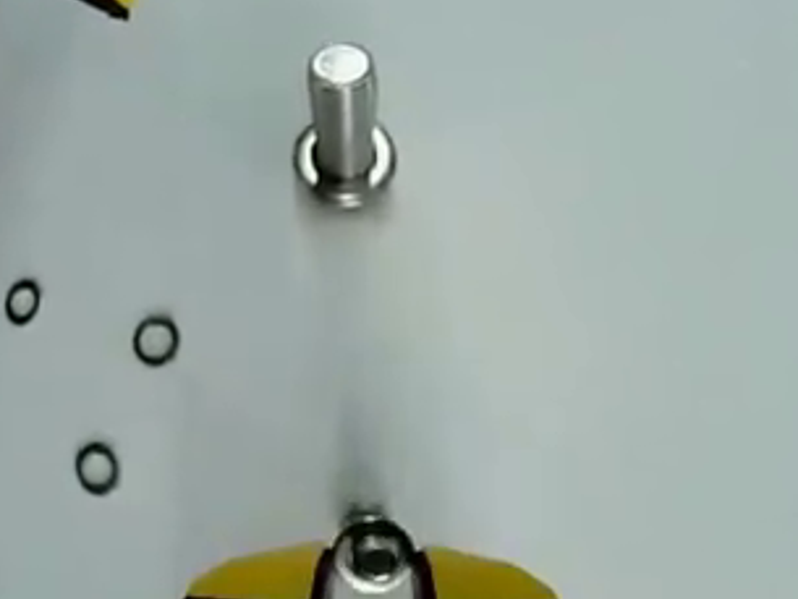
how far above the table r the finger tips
I'd estimate 0.046 metres.
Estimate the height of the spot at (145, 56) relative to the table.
Its height is 0.000 metres.
